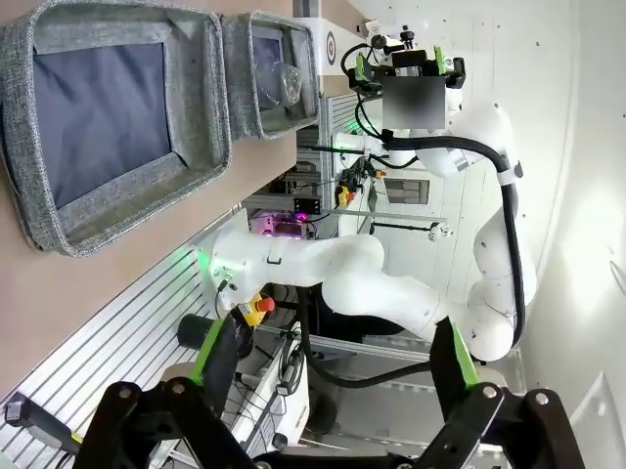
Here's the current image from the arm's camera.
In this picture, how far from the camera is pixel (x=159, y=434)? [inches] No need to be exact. ~3in
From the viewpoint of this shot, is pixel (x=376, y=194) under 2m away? nope
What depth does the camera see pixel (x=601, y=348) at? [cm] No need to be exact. ~182cm
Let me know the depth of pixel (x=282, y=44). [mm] ~701mm
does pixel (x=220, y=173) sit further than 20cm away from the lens yep
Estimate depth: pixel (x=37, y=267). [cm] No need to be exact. ~28cm
